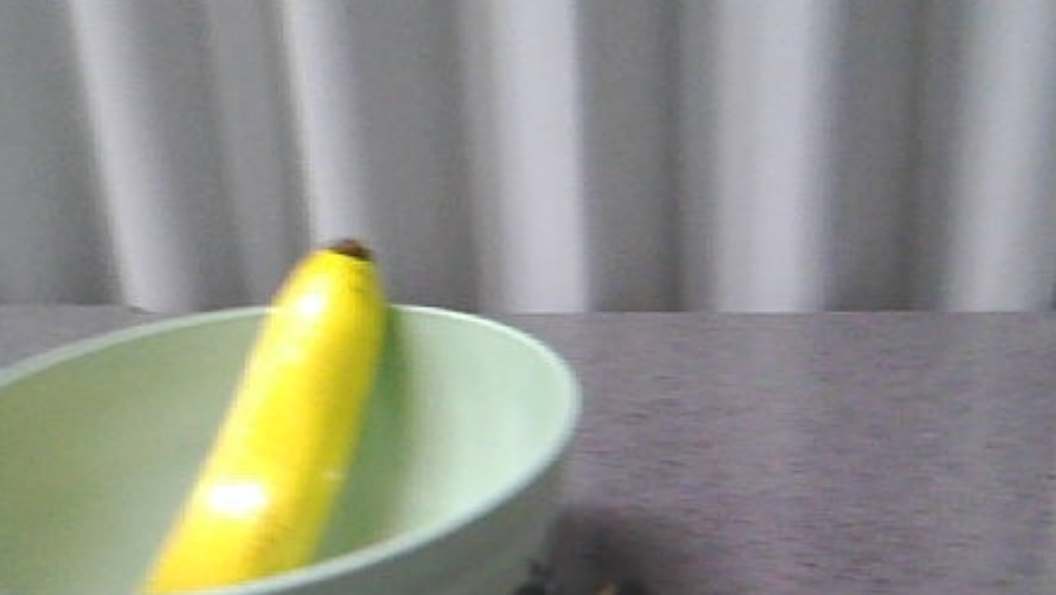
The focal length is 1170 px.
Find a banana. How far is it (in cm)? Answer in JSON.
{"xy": [253, 519], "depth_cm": 36.0}
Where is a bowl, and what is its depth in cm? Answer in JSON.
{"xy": [18, 507], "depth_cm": 37.2}
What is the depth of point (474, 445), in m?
0.411
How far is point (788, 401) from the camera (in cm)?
57.3
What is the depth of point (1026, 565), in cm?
42.8
